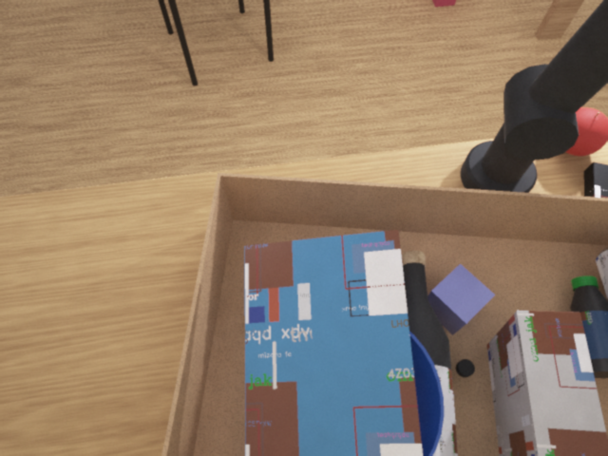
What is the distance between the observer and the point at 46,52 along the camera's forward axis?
7.078 feet

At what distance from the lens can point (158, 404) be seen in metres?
0.56

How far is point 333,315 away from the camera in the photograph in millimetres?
459

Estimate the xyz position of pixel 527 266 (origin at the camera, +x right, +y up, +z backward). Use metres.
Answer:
(0.320, -0.055, -0.639)

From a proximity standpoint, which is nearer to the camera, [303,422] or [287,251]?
[303,422]

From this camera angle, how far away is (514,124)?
0.55m

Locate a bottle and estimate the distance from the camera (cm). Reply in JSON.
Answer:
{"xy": [593, 321], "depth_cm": 55.9}

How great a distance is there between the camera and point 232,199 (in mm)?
620

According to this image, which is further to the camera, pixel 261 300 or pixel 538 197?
pixel 538 197

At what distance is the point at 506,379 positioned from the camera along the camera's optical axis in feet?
1.63

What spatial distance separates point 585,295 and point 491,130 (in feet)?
5.02

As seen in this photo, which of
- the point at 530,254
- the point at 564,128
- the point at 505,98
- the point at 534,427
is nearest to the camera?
the point at 534,427

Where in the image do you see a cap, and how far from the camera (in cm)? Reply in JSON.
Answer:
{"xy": [465, 368], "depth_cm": 56.2}

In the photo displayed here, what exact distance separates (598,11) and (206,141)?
1.64 metres

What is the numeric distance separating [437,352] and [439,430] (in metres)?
0.11

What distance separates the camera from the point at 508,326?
1.602ft

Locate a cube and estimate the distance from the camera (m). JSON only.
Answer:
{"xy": [458, 298], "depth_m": 0.558}

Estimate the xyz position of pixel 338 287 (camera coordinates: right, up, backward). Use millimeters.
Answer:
(36, -62, -466)

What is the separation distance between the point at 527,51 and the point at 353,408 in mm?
2278

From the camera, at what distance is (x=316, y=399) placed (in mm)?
440
